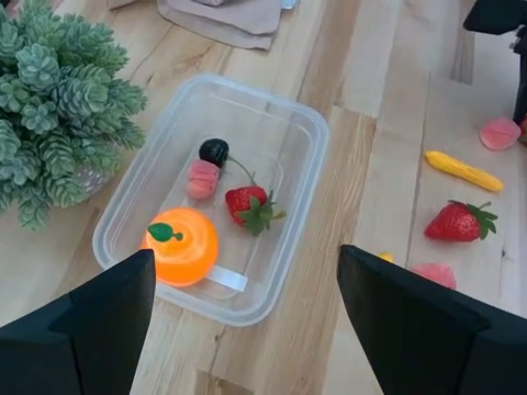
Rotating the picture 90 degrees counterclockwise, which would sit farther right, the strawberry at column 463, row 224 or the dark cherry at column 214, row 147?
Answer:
the strawberry
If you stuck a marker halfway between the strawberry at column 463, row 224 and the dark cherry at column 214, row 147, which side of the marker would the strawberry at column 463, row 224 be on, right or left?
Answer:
right
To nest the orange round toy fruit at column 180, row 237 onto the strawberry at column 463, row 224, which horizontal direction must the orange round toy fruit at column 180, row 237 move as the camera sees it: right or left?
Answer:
right
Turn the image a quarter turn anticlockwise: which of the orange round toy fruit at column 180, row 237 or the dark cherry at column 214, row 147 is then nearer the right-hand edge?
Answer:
the orange round toy fruit
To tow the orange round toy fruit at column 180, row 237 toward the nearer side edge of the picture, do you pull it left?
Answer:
yes
